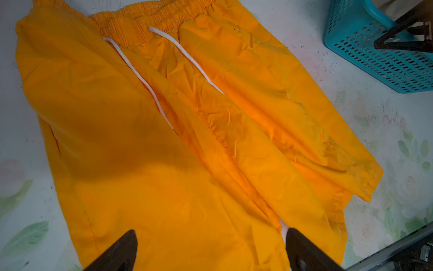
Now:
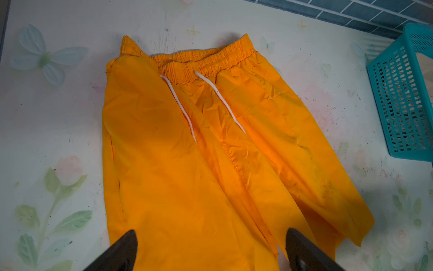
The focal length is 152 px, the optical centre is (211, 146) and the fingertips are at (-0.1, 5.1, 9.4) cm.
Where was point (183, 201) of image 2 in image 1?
[157, 188]
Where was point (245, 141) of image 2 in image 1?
[224, 103]
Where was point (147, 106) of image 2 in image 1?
[85, 76]
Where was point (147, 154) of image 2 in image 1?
[100, 138]
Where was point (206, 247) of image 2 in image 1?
[194, 236]
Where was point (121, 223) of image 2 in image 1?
[88, 228]
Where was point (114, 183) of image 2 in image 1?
[68, 182]
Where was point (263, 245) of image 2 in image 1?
[262, 221]
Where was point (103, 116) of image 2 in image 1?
[28, 99]
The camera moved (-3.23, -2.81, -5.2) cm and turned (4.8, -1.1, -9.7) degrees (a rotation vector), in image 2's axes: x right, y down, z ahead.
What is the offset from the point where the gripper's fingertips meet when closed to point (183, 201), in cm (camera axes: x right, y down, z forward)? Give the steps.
In image 1: (157, 188)
Lens distortion: small
Without the rotation = (157, 188) rotated by (-4.8, 1.1, 9.7) degrees = (151, 192)
Shift in x = 151 − 183 = -32 px
Pixels from centre = 151 − 211 = -60 px
Depth = (focal length × move right − pixels from centre × move ahead) / shift = (152 × (-3.23) − (-60) × (-5.2)) / (-32) = (-490.96 − 312) / (-32) = -802.96 / (-32) = 25.1 cm
Right of the camera ≈ -4.6 cm
Down from the camera ≈ 8.3 cm
Offset = (right, down, depth) − fingertips = (-4.6, 8.3, 25.1) − (-0.1, 5.1, 9.4) = (-4.5, 3.2, 15.7) cm
Is that point where the fingertips would close? no
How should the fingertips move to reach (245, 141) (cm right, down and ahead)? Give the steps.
In image 1: (224, 103)
Lens distortion: small, but non-square pixels can throw off triangulation
Depth ≈ 30.2 cm
Right of the camera ≈ 6.9 cm
Down from the camera ≈ -0.9 cm
Offset = (right, down, depth) − fingertips = (6.9, -0.9, 30.2) − (-0.1, 5.1, 9.4) = (7.0, -6.0, 20.8) cm
Is that point where the fingertips would close? no
